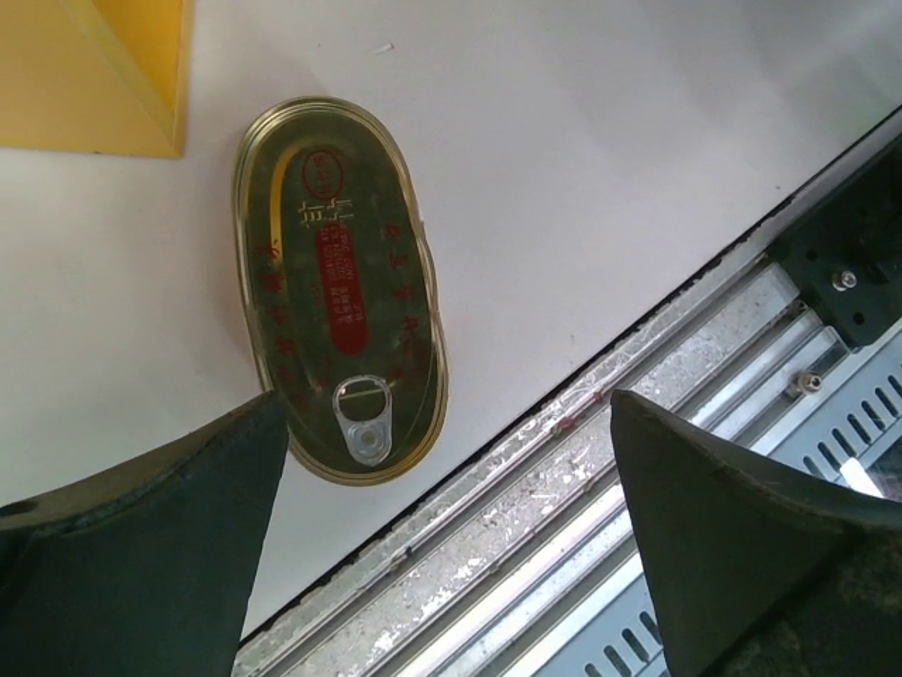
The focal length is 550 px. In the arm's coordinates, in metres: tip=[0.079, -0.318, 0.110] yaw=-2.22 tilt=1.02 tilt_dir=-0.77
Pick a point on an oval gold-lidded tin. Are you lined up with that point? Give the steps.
Oval gold-lidded tin: pixel (333, 253)
Where the gripper would land if lowered vertically: (421, 409)
Error right in the image: about -0.033 m
Error up in the image: about 0.059 m
Image right, in the arm's axes = (cos(yaw), sin(yaw)) = (cos(-2.22), sin(-2.22)) = (-0.605, -0.797)
Image up, in the arm's axes = (-sin(yaw), cos(yaw)) = (0.797, -0.605)
Move = error right * image right + error up * image up = -0.033 * (-0.605, -0.797) + 0.059 * (0.797, -0.605) = (0.067, -0.009) m
Target = tip + move = (0.079, -0.318) + (0.067, -0.009) = (0.146, -0.327) m
Distance to move = sqrt(0.067^2 + (-0.009)^2) = 0.068 m
Lined up (within 0.02 m)? 0.068 >= 0.02, so no
